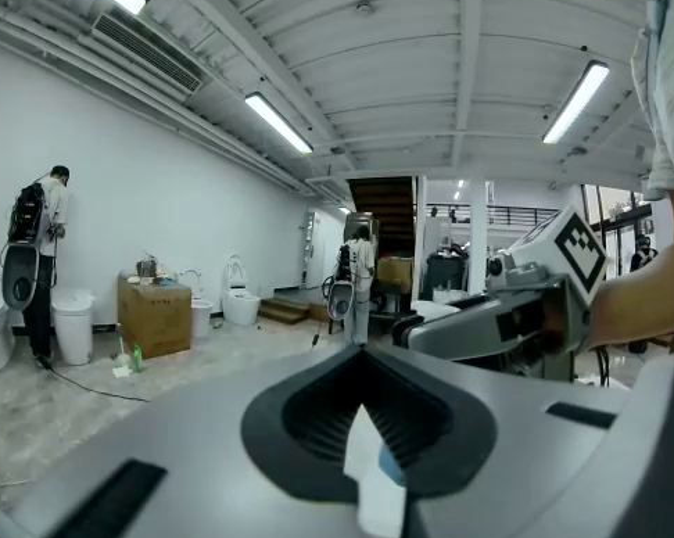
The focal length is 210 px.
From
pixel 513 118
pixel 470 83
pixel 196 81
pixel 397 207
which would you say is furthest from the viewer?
pixel 397 207

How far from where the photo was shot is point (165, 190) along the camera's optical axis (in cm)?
209.3

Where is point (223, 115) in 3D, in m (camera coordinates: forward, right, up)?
(2.268, -1.607, 2.036)

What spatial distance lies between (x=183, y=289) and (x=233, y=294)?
1.205 meters

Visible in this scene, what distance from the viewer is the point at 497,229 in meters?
6.721

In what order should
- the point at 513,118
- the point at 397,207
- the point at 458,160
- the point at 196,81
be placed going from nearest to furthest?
the point at 196,81 → the point at 513,118 → the point at 458,160 → the point at 397,207

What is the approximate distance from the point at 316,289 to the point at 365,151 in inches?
142.09

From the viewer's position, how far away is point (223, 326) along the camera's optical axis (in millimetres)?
2813

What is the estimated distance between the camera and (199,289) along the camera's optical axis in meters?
2.571

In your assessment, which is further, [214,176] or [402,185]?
[402,185]

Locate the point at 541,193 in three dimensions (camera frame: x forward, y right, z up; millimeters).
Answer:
(5808, 8192, 2844)

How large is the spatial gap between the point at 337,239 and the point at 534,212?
8180 mm

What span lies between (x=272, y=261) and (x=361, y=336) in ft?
7.763

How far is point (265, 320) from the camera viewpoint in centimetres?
335.1

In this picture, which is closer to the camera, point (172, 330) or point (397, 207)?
point (172, 330)

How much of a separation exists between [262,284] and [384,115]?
136.19 inches

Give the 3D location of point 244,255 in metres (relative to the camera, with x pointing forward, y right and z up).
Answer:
(3.458, -1.571, 0.202)

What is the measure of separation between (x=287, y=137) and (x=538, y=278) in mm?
2831

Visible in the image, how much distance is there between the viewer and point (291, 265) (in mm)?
4751

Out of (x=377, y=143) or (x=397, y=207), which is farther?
(x=397, y=207)

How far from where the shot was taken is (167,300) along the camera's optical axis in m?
1.701

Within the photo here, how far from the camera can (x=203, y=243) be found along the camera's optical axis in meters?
2.712

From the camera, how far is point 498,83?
47.81 inches
